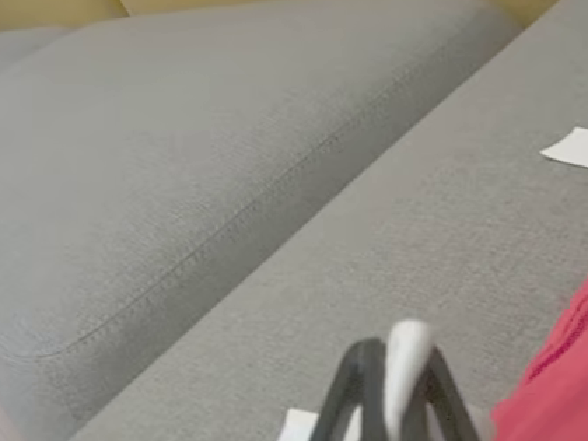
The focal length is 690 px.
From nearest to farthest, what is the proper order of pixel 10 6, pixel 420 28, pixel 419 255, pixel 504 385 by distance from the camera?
pixel 504 385 < pixel 419 255 < pixel 420 28 < pixel 10 6

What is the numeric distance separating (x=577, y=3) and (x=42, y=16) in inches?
66.22

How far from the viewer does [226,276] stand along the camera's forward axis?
50.3 cm

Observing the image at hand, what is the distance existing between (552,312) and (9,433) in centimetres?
101.4

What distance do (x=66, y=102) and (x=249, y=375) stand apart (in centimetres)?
68.3

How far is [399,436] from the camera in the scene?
0.082 metres

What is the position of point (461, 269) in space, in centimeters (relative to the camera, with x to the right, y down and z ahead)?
(6.5, 1.9, 26.0)

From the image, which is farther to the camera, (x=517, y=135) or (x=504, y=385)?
(x=517, y=135)

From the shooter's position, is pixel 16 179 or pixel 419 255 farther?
pixel 16 179

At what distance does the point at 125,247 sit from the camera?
521 mm

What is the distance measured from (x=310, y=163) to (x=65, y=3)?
1.343m

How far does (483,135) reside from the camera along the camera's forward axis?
13.80 inches

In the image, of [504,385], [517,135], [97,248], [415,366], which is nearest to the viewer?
[415,366]

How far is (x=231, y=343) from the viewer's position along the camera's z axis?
1.020ft

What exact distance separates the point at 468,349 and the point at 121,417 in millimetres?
171

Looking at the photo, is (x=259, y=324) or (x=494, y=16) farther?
(x=494, y=16)

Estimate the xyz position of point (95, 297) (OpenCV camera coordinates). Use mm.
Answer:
(-136, 55, 496)

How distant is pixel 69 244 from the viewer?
0.554m

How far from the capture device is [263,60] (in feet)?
2.228

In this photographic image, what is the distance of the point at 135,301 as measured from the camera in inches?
19.22

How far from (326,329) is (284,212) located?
260 mm

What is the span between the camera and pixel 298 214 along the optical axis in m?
0.528

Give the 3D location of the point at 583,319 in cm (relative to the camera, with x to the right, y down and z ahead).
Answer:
(8.7, 3.0, 19.6)
